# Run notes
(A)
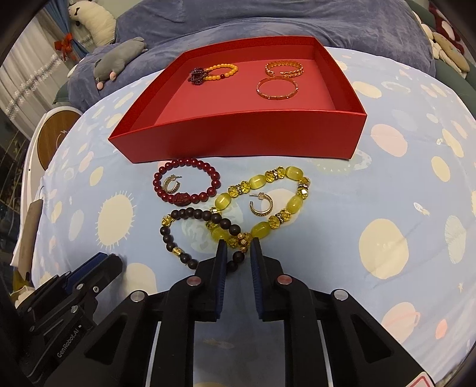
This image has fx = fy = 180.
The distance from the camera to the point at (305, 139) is 12.8 centimeters.
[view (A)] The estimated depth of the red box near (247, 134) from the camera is 13.4 centimeters.
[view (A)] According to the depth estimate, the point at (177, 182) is 16.4 centimeters from the camera.
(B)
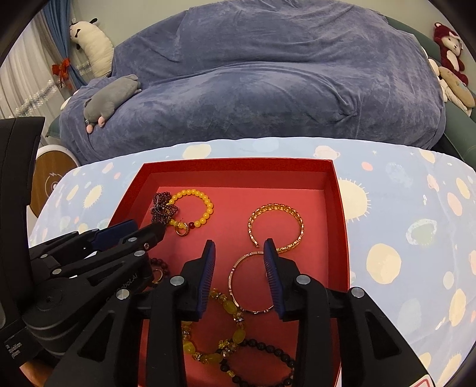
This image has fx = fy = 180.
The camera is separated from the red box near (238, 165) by 20.3 centimeters.
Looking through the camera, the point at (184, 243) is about 20.0 centimeters away.
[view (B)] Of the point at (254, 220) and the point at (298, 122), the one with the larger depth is the point at (298, 122).
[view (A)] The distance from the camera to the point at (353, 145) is 12.0 centimeters.
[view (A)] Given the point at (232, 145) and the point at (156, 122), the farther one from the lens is the point at (156, 122).
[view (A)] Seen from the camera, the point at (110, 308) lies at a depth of 12.2 centimeters.
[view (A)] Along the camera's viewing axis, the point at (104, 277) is 10.6 centimeters out.
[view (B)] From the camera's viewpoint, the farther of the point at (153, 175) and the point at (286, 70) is the point at (286, 70).
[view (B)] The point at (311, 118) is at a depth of 61.0 centimeters.
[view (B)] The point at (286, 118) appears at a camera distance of 62.5 centimeters.
